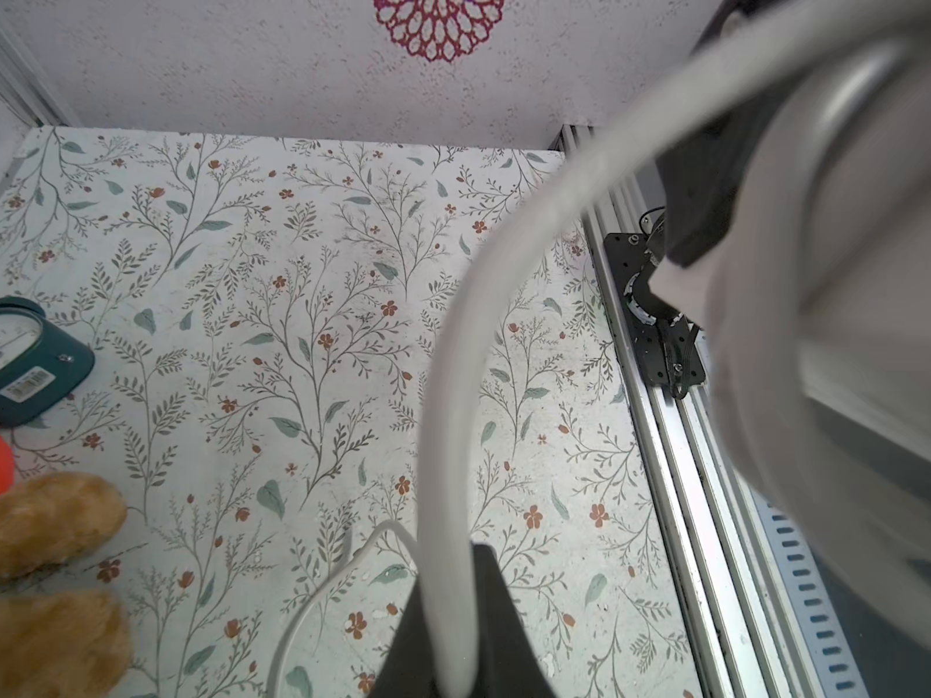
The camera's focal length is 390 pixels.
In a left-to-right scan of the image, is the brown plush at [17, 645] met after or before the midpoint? Before.
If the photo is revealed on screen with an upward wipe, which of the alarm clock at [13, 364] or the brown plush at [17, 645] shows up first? The brown plush.
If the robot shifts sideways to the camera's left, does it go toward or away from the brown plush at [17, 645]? Toward.
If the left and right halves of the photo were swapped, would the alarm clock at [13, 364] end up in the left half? No.
